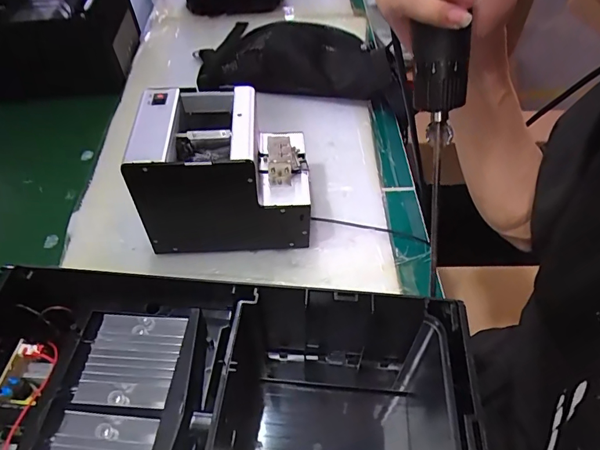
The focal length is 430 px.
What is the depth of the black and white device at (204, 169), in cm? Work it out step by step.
Endpoints: (120, 172), (309, 173)
Real size ~ 21.3 cm
Size in pixels = sqrt((309 - 120)**2 + (173 - 172)**2) = 189 px
Distance = focal length * real size / size in pixels = 430 * 21.3 / 189 = 48.5 cm
